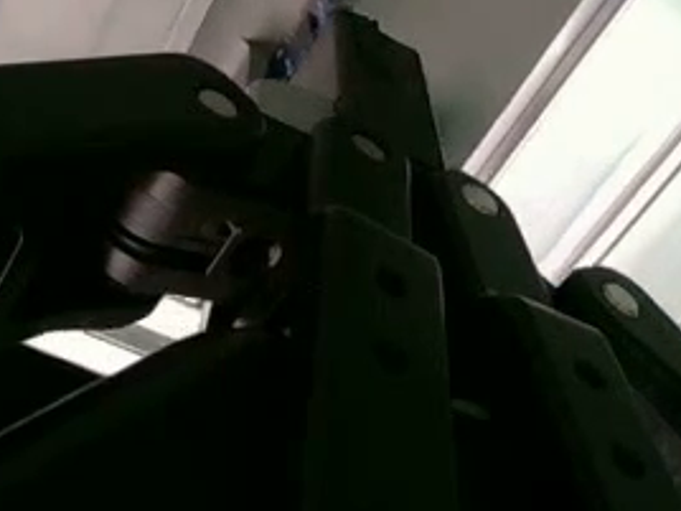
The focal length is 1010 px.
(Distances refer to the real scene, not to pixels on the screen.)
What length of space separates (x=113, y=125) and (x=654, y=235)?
19.3 centimetres

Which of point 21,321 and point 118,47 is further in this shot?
point 118,47

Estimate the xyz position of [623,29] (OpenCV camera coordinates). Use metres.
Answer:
(0.064, -0.052, 0.229)

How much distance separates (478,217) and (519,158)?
0.411 ft

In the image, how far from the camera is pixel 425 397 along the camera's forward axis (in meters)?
0.086

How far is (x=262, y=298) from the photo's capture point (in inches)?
4.26

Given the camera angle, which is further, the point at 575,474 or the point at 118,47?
the point at 118,47

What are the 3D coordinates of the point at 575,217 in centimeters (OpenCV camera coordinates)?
(5.9, -1.0, 26.0)

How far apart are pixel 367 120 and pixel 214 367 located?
0.058 m

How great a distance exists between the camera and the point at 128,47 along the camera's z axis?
0.213 metres

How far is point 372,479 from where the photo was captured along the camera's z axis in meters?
0.075

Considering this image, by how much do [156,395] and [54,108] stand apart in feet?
0.119

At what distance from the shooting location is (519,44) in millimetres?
225

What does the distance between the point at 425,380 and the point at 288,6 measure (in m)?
0.147

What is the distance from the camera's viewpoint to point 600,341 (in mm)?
107

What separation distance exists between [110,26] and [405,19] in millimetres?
65

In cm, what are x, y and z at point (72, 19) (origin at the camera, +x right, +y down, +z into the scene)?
(-6.0, -5.3, 21.8)

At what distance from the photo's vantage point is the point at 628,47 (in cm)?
23.2

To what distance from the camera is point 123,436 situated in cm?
7.6

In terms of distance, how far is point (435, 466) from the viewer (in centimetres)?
8.0
